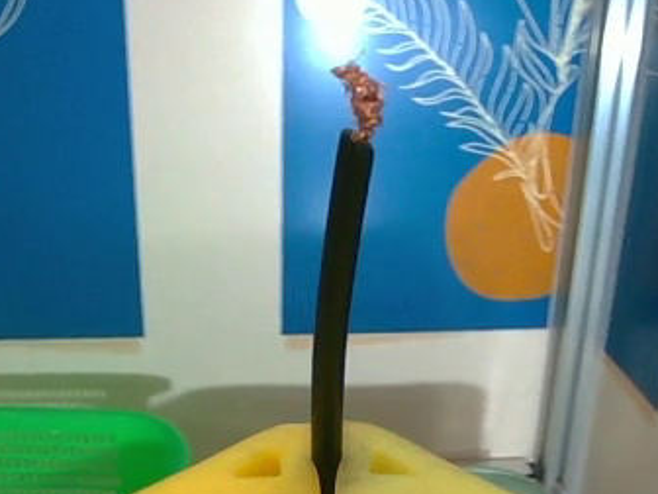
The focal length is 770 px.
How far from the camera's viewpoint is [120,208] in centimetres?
65.3

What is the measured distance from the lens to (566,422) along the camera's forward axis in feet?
2.452

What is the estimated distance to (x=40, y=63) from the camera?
60.0 cm

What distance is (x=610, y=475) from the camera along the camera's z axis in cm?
70.0

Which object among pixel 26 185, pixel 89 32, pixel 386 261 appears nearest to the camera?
pixel 89 32

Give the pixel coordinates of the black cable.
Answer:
(337, 293)

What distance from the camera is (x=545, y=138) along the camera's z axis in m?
0.665

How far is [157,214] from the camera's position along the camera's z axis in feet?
2.159

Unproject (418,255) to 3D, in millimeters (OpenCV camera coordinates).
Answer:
(80, 7, 696)

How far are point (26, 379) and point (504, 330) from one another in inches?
17.51

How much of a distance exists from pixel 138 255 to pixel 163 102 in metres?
0.138

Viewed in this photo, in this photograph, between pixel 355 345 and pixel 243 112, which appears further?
pixel 355 345

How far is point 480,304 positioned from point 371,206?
0.475 ft

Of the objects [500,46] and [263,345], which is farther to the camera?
[263,345]

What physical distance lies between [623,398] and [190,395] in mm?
386

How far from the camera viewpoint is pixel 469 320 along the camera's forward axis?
72.8cm

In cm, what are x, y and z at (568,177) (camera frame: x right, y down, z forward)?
(21.2, -6.2, 67.9)

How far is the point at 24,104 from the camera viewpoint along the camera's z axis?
0.611m
